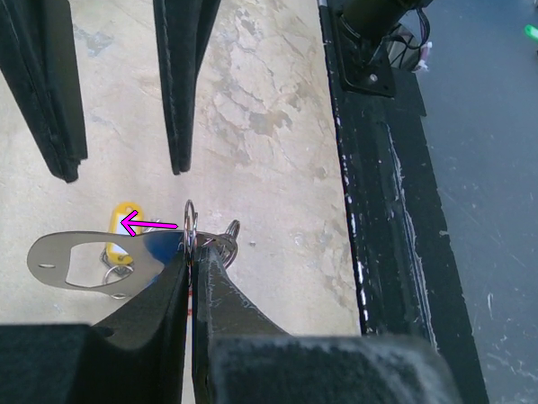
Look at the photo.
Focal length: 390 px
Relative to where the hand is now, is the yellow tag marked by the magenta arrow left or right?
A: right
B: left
B
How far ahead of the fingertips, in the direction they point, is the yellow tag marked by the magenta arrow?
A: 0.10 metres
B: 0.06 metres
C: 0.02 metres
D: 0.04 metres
A
